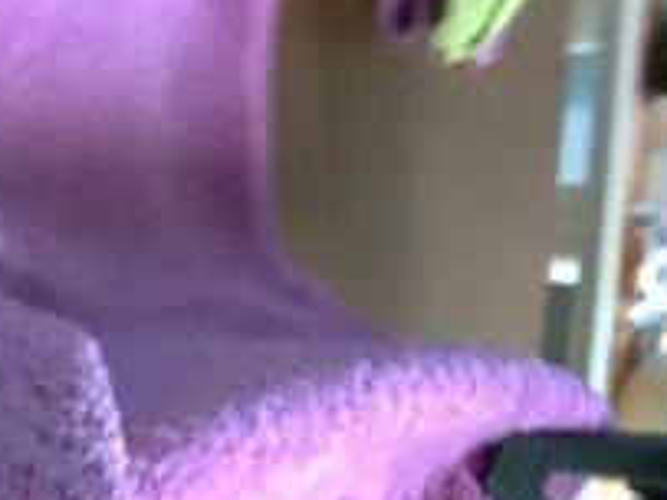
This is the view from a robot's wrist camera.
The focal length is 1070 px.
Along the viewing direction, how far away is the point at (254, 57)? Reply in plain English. The camera is separated from the point at (254, 57) by 38.2 centimeters.
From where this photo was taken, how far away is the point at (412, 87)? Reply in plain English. The camera sees the point at (412, 87) at a depth of 57.8 centimeters.
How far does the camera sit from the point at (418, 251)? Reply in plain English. The distance between the lens and the point at (418, 251) is 61.2 centimeters.
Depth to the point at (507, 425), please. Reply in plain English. The point at (507, 425) is at a depth of 27.0 centimeters.
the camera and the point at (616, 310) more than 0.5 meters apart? Yes
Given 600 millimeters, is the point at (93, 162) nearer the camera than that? Yes
